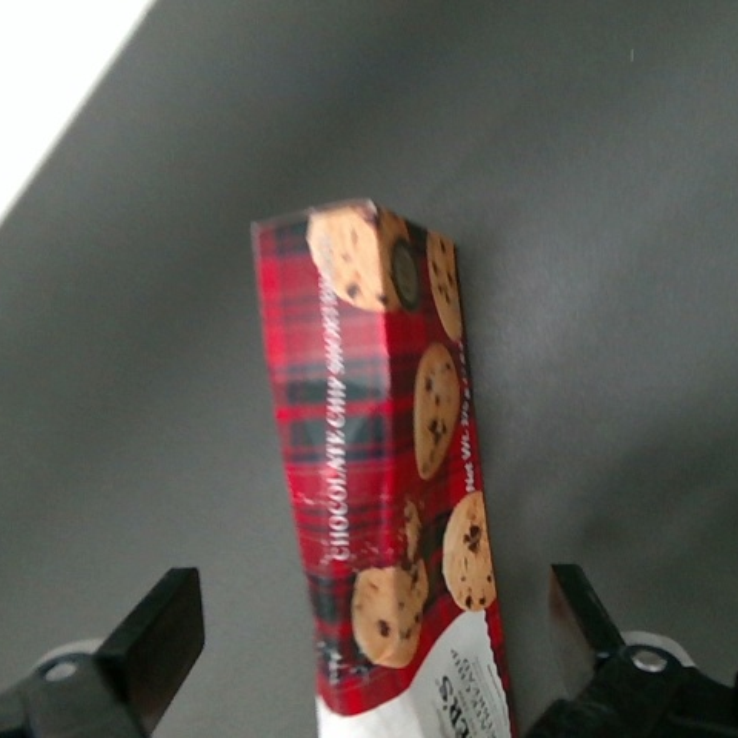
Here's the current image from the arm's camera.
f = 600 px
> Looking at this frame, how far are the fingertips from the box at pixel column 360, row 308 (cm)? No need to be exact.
around 7 cm
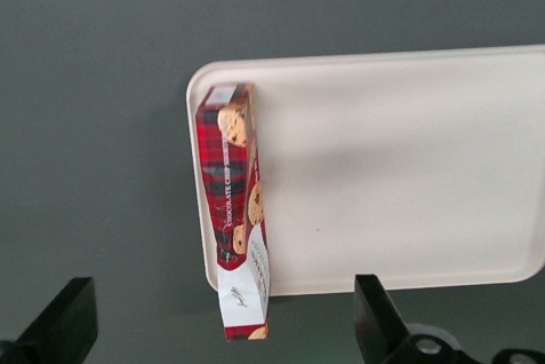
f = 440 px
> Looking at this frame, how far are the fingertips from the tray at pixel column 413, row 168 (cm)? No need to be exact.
around 34 cm
